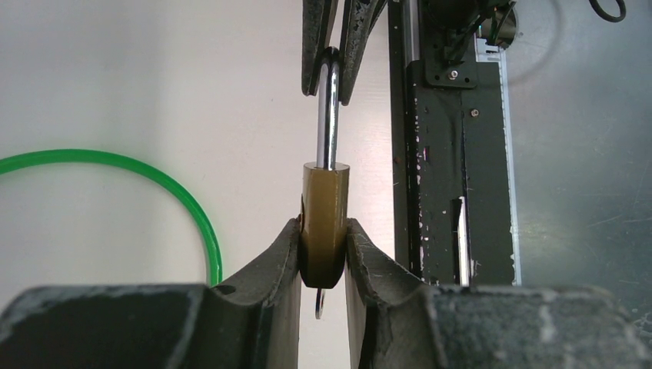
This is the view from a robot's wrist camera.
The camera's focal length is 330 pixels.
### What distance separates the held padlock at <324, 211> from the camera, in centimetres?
10.9 centimetres

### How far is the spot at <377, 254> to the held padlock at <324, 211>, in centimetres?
2.3 centimetres

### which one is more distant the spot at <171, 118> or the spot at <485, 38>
the spot at <485, 38>

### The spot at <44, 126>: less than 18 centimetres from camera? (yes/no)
no

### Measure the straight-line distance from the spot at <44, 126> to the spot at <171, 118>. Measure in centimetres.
11.8 centimetres

